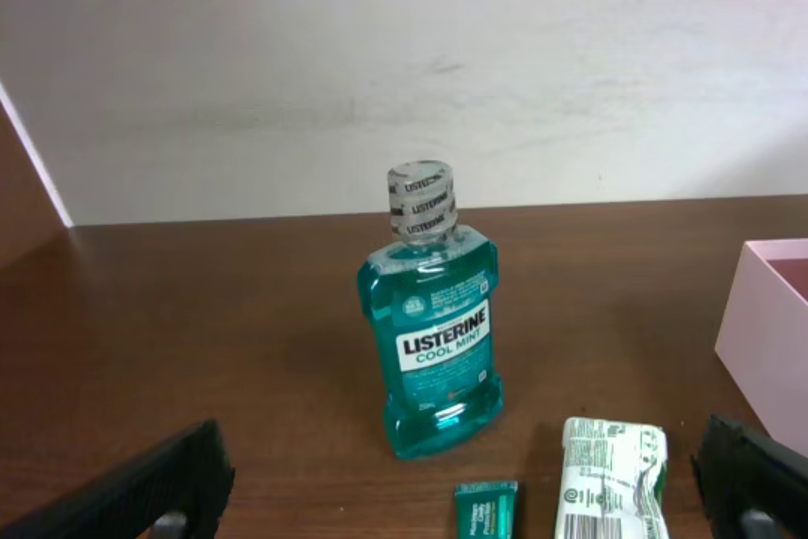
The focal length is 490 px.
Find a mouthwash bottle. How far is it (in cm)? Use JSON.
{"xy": [427, 276], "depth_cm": 23.7}
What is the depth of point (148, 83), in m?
0.550
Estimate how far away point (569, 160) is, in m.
0.593
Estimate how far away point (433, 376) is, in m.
0.266
